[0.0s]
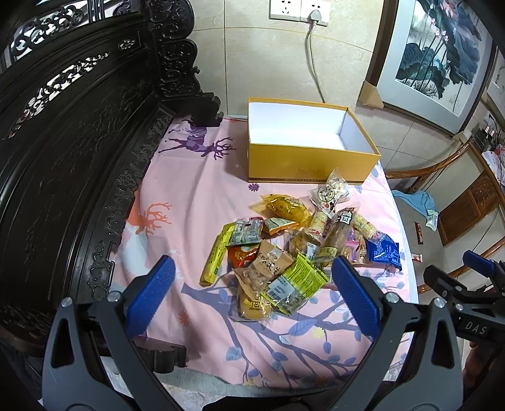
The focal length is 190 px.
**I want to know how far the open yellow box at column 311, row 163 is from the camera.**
Around 16.5 in.

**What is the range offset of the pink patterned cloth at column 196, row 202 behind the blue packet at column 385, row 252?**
About 4.0 in.

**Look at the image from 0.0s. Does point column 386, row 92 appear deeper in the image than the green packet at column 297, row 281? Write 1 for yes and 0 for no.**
1

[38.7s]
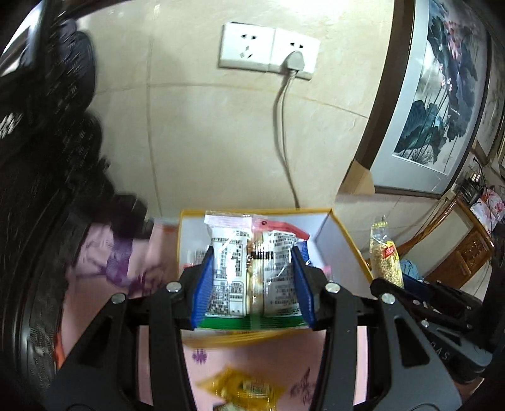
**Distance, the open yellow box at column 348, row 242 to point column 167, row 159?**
Around 16.3 in, point to point.

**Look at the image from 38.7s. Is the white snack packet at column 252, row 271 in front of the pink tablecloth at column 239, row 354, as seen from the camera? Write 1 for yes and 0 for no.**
1

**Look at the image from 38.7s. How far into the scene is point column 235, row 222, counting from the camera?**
Approximately 4.8 in.

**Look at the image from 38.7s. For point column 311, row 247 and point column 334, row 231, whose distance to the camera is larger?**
The farther one is point column 311, row 247.

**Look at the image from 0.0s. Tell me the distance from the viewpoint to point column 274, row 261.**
It's about 12.4 in away.

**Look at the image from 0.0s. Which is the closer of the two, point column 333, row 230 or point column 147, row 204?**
That would be point column 333, row 230.

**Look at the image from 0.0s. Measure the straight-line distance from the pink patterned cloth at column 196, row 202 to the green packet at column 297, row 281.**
Looks like 11.0 in.

